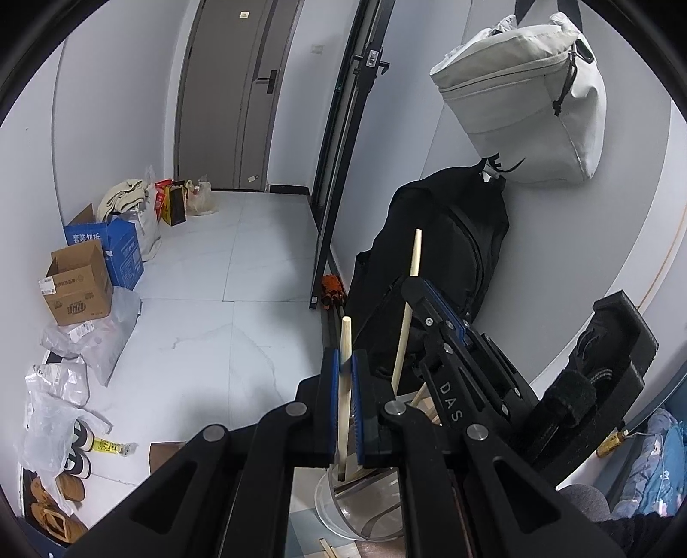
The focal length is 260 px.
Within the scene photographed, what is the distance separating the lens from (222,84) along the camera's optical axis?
1.430 m

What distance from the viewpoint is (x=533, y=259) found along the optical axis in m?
0.327

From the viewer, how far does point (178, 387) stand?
70.0 centimetres

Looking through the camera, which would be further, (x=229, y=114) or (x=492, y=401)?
(x=229, y=114)

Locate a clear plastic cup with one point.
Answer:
[343,515]

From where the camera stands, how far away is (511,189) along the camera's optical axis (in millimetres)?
351

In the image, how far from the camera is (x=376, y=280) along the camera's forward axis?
50.7 centimetres

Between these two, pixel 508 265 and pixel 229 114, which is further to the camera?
pixel 229 114

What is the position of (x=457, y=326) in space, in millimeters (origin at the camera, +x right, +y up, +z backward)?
(76, -22, -163)

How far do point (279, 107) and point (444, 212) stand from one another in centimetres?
201.4

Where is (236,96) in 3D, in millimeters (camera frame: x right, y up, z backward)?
(-836, 1553, -1534)

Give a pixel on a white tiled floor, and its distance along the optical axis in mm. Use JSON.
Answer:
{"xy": [223, 300], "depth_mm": 1053}

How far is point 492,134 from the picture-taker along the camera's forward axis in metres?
0.225

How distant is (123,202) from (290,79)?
5.166 ft

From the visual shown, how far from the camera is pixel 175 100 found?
1345 millimetres

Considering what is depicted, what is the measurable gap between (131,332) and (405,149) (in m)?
1.166

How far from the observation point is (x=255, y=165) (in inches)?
78.06

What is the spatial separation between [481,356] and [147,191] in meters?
1.425

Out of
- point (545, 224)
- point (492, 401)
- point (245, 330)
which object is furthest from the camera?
point (245, 330)
